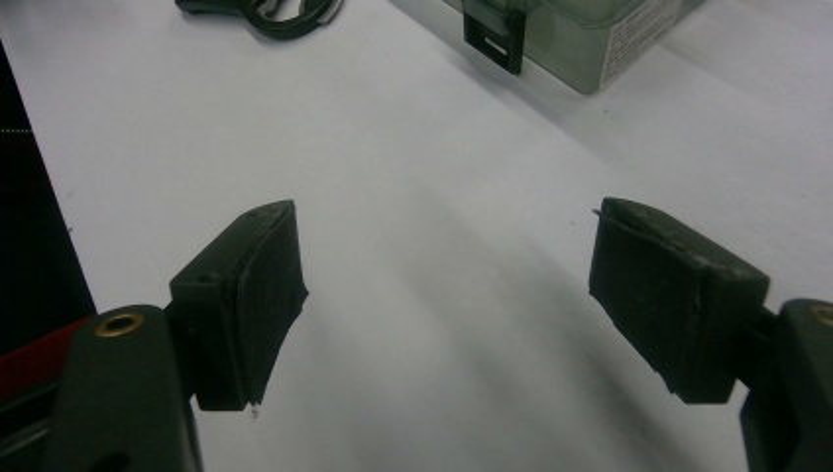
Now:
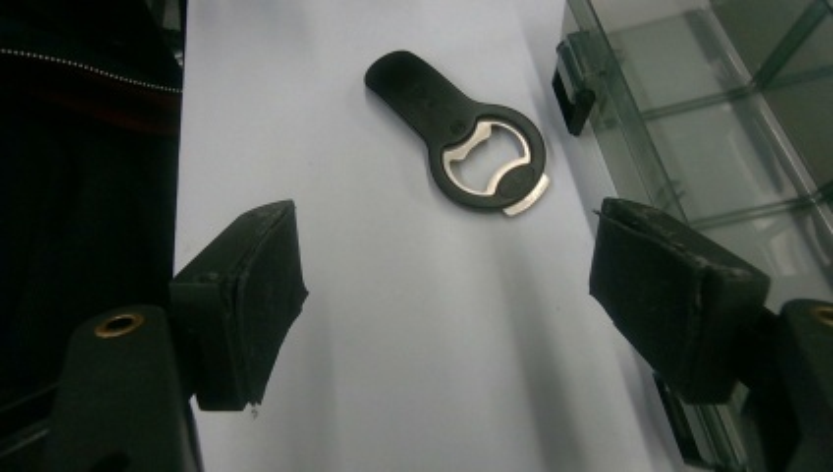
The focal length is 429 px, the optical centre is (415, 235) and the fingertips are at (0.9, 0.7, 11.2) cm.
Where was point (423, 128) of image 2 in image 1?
[232, 0]
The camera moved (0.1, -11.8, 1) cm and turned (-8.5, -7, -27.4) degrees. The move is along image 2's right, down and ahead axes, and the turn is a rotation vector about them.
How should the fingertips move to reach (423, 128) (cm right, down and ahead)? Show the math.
In image 1: (232, 0)
Lens distortion: small
Without the rotation = (232, 0) rotated by (8.5, 7, 27.4) degrees = (425, -133)
Parallax in y = -133 - 128 = -261 px
Pixels from centre = -133 - 235 = -368 px
Depth = (focal length · move down - pixels from centre · move ahead) / parallax = (429 · (-11.8) - (-368) · 1) / (-261) = (-5062.2 - (-368)) / (-261) = -4694.2 / (-261) = 18.0 cm
Right of the camera = (x - centre x) · depth / focal length = (423 - 415) · 18.0 / 429 = 0.3 cm
Down from the camera = (y - centre y) · depth / focal length = (128 - 235) · 18.0 / 429 = -4.5 cm
From the fingertips = (right, down, depth) - fingertips = (0.3, -4.5, 18.0) - (0.9, 0.7, 11.2) = (-0.6, -5.2, 6.8) cm
Would the fingertips close on that exact spot? no
